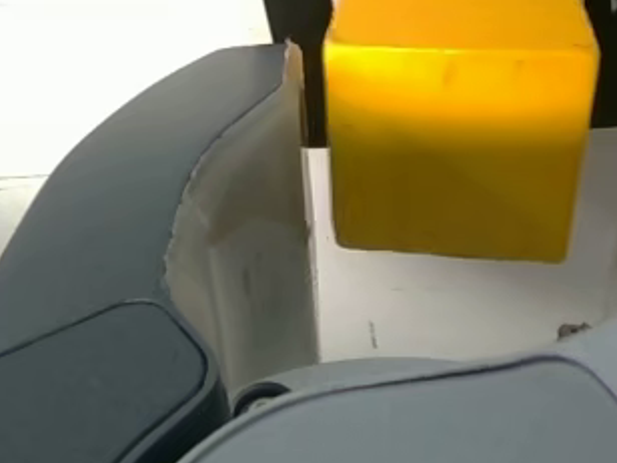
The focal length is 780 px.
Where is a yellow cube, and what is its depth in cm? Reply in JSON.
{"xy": [459, 59], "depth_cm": 11.3}
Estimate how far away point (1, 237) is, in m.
0.27
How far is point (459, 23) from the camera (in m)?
0.12
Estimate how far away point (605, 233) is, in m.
0.22
